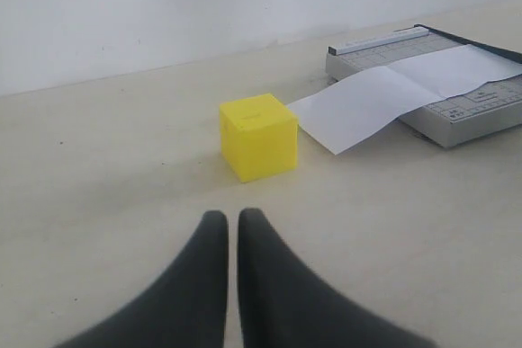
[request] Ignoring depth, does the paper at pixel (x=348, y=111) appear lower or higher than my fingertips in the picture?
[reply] In the picture, the paper at pixel (x=348, y=111) appears higher than the fingertips.
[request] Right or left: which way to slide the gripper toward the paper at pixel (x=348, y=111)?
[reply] From what I can see, right.
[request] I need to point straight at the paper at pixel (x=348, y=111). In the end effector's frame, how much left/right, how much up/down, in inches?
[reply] Move the gripper 5.5 inches right and 2.7 inches down.
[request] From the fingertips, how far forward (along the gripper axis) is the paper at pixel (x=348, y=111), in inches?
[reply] Estimated 14.1 inches.
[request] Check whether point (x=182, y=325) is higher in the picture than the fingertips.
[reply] No.
